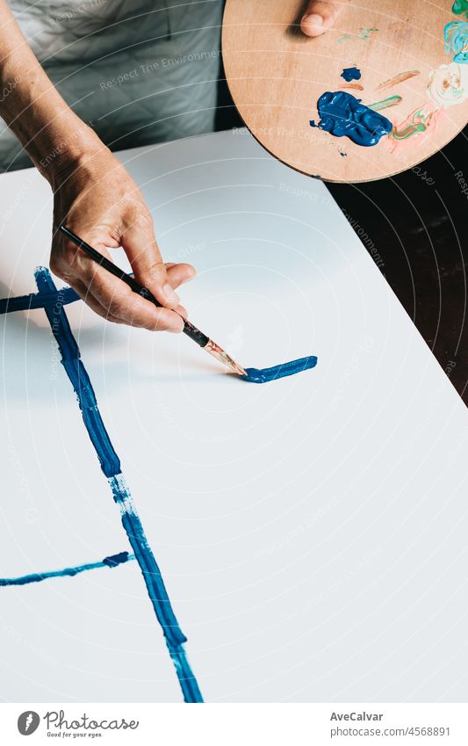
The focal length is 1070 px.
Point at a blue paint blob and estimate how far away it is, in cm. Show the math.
Location: (350, 119)
Opposite edges: (317, 104), (387, 133)
Apparent size = sqrt((387 - 317)^2 + (133 - 104)^2) = 76 px
True size: about 5.9 cm
Depth = focal length * true size / apparent size = 1070 * 5.9 / 76 = 83.1 cm
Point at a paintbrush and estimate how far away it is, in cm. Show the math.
Location: (152, 299)
Opposite edges: (59, 227), (245, 374)
Apparent size = sqrt((245 - 59)^2 + (374 - 227)^2) = 237 px
True size: about 16.5 cm
Depth = focal length * true size / apparent size = 1070 * 16.5 / 237 = 74.5 cm
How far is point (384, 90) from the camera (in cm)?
84.1
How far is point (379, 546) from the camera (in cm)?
69.5
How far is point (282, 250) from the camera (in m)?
0.85
